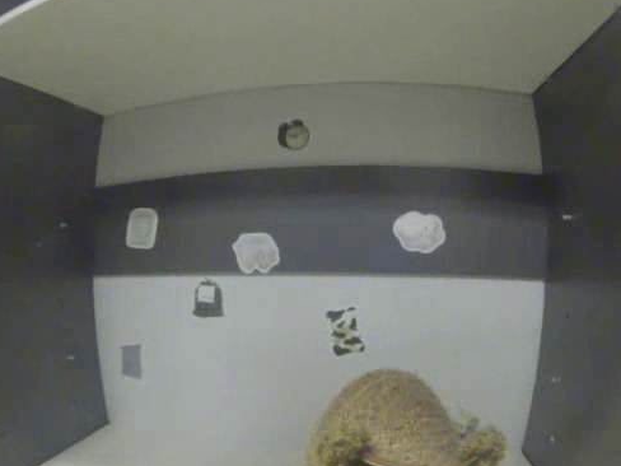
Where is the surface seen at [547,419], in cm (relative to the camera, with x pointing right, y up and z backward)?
(22.8, -18.6, -30.1)

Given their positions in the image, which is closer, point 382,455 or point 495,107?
point 382,455

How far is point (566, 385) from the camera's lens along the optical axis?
0.281 meters

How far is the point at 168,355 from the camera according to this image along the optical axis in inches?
15.92

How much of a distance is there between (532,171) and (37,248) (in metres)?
0.494

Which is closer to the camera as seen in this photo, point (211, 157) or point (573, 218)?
point (573, 218)

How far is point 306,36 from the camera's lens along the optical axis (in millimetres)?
314

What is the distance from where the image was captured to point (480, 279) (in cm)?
37.0

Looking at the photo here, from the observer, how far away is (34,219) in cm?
33.6

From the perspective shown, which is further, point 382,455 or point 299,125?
point 299,125

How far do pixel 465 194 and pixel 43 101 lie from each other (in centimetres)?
43.5

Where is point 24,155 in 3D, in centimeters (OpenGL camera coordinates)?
(-26.7, 10.2, -31.9)

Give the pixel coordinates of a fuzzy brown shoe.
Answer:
(401, 452)

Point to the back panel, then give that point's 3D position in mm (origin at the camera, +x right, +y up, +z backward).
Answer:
(267,344), at (-43, -124, -390)

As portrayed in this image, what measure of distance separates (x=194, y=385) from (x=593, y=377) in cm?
38.6

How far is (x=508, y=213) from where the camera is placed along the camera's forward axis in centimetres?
37.2

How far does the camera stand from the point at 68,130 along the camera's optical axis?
1.267ft

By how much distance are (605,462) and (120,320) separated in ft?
1.606

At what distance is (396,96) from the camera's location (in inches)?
15.75
